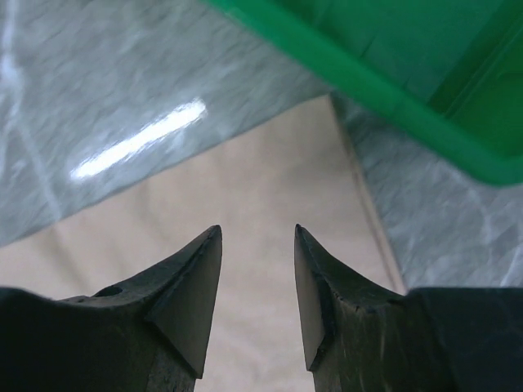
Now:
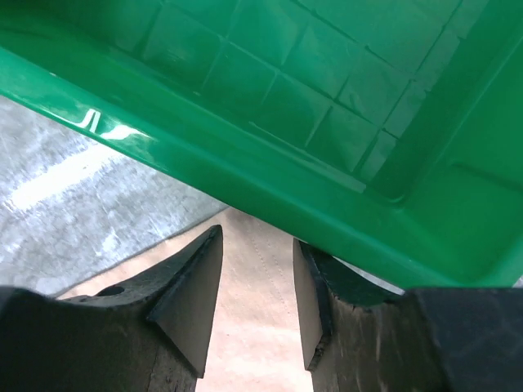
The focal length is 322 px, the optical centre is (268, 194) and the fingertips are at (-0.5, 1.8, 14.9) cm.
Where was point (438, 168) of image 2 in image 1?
[488, 82]
